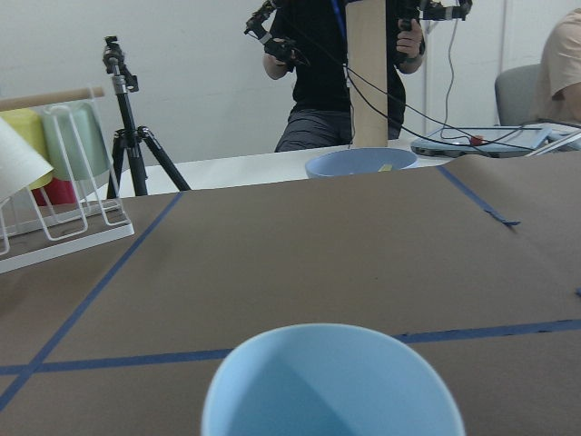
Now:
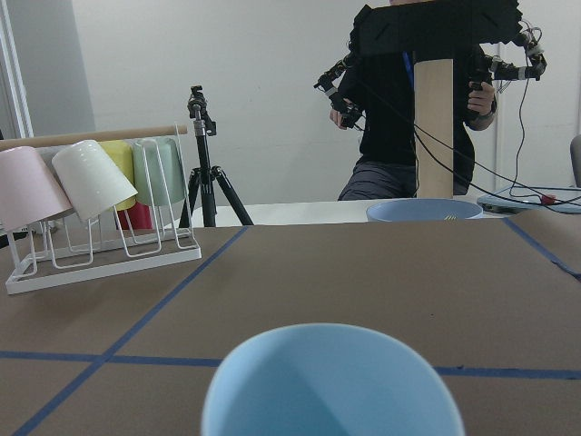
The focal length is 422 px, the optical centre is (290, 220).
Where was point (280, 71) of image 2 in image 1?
[204, 12]
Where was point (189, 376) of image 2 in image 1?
[130, 375]
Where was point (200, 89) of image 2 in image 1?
[115, 40]
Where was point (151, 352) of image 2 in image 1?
[86, 352]
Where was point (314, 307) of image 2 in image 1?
[259, 281]
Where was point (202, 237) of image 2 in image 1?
[133, 209]
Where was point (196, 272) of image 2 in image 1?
[130, 251]
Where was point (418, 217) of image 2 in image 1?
[356, 168]
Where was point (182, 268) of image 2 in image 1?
[114, 248]
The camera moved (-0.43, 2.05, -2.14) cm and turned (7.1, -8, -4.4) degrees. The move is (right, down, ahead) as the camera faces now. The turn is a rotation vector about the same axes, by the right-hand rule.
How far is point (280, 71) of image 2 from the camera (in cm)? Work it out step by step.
In image 1: (204, 12)
Lens distortion: small
Corrected for the turn = (204, 12) rotated by (-7.1, 8, 4.4) degrees = (280, 73)
Parallax in y = 73 - 71 = 2 px, too small to triangulate
Depth ≈ 240.9 cm
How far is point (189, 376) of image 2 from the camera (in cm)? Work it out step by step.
In image 1: (130, 375)
Lens distortion: small
Corrected for the turn = (130, 375) rotated by (-7.1, 8, 4.4) degrees = (175, 418)
Parallax in y = 418 - 376 = 42 px
Pixels from centre = 418 - 220 = 198 px
Depth = (focal length × move down - pixels from centre × move ahead) / parallax = (422 × 2.05 - 198 × (-2.14)) / 42 = (865.1 - (-423.72)) / 42 = 1288.82 / 42 = 30.7 cm
